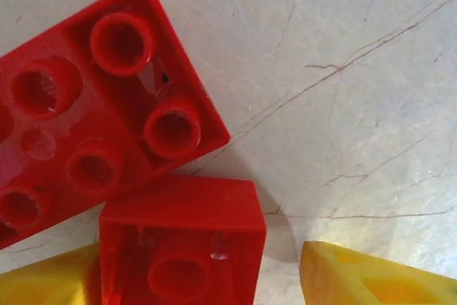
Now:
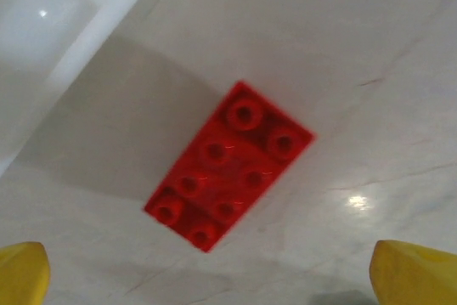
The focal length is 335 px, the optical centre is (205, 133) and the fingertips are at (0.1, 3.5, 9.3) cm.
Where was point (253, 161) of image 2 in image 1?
[102, 138]
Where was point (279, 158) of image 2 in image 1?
[153, 150]
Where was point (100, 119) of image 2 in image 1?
out of view
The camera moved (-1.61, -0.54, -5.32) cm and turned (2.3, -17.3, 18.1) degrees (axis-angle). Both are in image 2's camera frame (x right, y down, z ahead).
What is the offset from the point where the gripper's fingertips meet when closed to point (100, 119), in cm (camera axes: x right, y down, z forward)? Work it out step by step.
Match in image 1: out of view, so can't triangulate
Depth ≈ 14.0 cm
Right of the camera = (x − centre x) × depth / focal length = (100 − 205) × 14.0 / 335 = -4.4 cm
Down from the camera = (y − centre y) × depth / focal length = (119 − 133) × 14.0 / 335 = -0.6 cm
From the fingertips = (right, down, depth) − fingertips = (-4.4, -0.6, 14.0) − (0.1, 3.5, 9.3) = (-4.5, -4.1, 4.7) cm
Between the fingers? no
